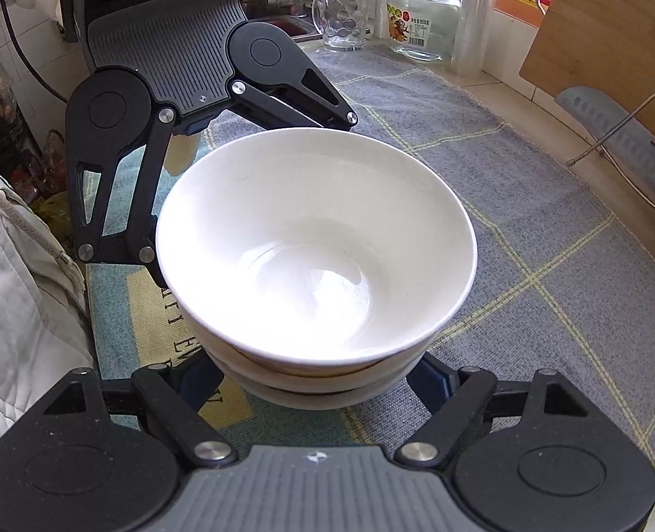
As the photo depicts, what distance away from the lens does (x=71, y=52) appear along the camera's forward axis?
115.9 cm

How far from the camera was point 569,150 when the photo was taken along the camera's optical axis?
32.4 centimetres

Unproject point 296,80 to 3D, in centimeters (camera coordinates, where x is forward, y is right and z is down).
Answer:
(16.8, -1.6, -9.9)

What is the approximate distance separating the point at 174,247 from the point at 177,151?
0.409 feet

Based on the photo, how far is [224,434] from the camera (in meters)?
0.156

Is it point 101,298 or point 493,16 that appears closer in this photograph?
point 101,298

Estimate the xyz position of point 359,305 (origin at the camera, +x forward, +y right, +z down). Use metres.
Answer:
(0.142, 0.013, 0.016)

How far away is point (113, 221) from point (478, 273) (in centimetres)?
27.3

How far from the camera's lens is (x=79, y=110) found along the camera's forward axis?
0.114 metres

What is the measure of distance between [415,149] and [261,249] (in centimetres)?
21.1

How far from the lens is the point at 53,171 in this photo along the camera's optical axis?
4.388ft

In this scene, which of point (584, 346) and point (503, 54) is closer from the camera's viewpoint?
point (584, 346)

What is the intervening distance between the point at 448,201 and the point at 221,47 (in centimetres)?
13.3

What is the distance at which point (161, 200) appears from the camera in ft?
0.823

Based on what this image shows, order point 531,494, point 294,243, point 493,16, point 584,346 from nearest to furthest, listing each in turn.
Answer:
point 531,494
point 294,243
point 584,346
point 493,16

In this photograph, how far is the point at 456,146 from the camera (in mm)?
302

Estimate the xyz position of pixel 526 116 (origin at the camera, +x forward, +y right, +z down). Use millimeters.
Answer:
(362, 254, -189)

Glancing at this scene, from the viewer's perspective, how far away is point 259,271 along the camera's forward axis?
0.465ft

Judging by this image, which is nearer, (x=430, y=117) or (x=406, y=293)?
(x=406, y=293)

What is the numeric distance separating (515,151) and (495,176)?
0.204ft

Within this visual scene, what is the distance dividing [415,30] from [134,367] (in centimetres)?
51.5

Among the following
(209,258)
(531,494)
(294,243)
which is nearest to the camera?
(531,494)

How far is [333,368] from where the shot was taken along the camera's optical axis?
8.2 cm
